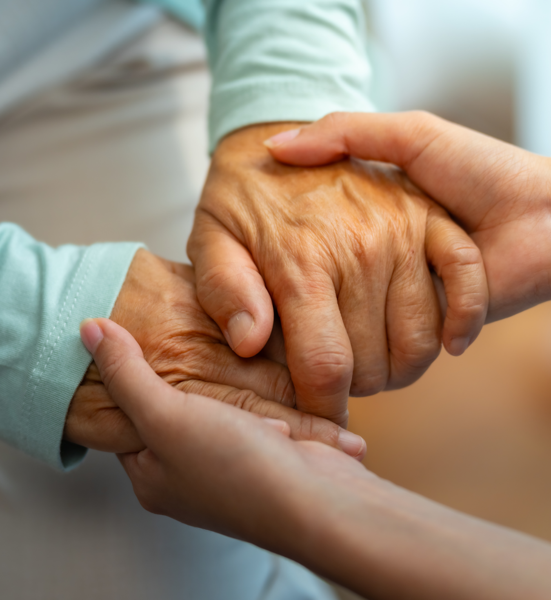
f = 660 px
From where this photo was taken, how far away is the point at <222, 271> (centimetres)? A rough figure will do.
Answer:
25
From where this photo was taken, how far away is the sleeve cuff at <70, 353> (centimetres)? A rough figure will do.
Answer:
25
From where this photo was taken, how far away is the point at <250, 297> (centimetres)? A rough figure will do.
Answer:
25
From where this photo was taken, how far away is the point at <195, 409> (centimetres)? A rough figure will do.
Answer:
21
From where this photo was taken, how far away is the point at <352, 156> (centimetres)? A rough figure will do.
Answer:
29
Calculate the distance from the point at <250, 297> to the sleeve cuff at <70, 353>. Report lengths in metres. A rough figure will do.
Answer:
0.07
